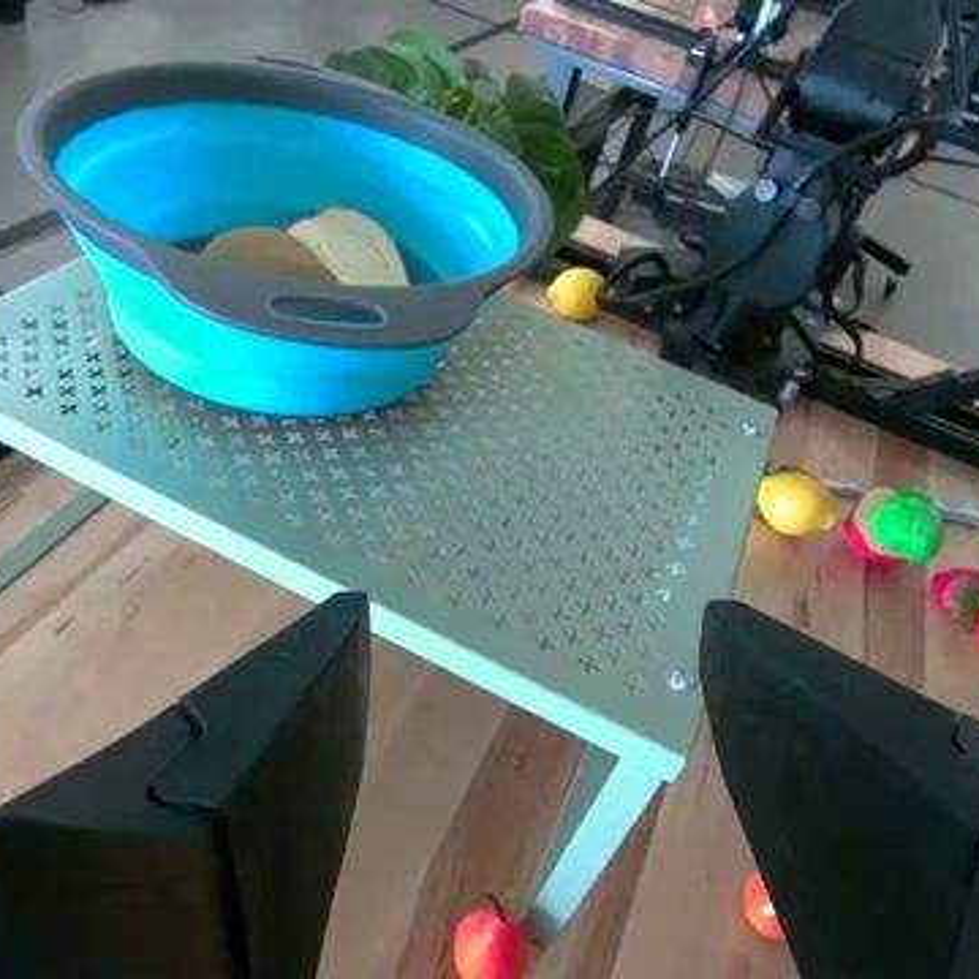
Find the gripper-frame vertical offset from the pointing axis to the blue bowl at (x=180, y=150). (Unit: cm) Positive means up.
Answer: 6.7
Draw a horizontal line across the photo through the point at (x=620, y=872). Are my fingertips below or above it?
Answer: above
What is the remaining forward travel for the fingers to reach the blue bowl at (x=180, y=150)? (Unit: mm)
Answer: 323
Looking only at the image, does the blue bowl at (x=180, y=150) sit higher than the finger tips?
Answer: yes
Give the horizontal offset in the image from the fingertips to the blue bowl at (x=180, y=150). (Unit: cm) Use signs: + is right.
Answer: -13.3
